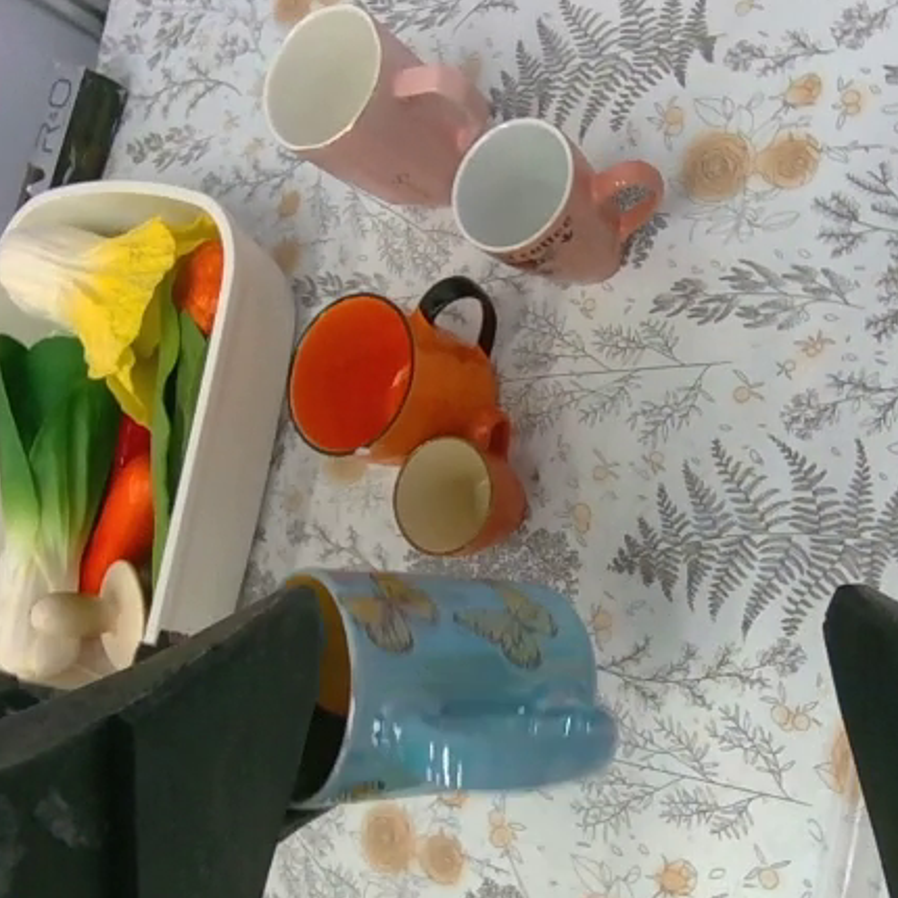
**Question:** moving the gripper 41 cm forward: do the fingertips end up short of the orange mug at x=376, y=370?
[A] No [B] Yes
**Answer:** A

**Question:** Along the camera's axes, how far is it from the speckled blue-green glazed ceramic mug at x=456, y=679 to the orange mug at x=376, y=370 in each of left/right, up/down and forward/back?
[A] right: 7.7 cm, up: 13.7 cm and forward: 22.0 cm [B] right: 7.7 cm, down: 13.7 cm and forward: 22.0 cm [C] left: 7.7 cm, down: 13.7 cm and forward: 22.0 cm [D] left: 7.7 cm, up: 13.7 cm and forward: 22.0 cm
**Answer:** D

